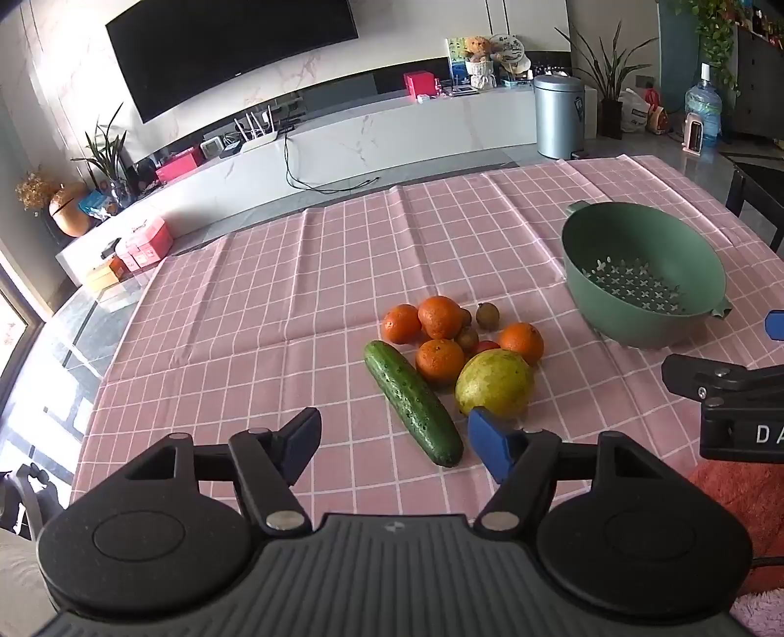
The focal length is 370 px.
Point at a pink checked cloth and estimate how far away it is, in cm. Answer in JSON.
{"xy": [251, 328], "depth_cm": 46.3}
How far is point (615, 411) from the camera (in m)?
0.286
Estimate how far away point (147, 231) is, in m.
1.590
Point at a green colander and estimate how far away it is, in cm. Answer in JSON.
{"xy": [643, 277], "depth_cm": 38.3}
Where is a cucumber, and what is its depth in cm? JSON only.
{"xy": [420, 410], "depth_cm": 30.1}
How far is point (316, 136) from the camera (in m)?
1.539
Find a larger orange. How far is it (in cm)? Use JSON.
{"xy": [439, 315], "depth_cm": 34.7}
